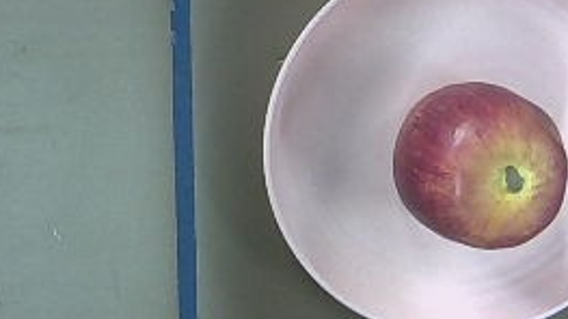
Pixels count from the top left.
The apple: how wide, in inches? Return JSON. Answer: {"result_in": 3.0}
